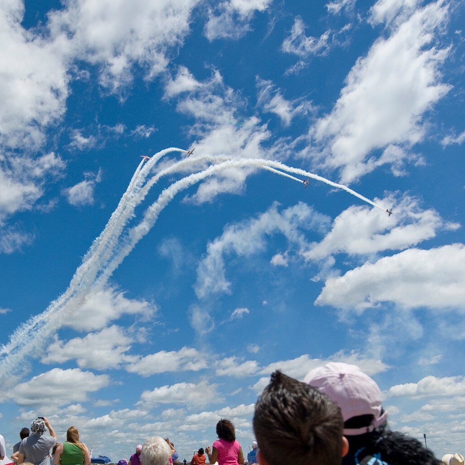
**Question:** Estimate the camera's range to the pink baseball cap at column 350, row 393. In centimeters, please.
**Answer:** That's 168.6 cm.

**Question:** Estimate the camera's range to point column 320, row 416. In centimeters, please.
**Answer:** That's 127.4 cm.

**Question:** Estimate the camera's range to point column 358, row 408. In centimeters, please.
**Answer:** That's 168.3 cm.

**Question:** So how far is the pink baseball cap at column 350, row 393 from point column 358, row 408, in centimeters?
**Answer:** Looks like 4.5 cm.

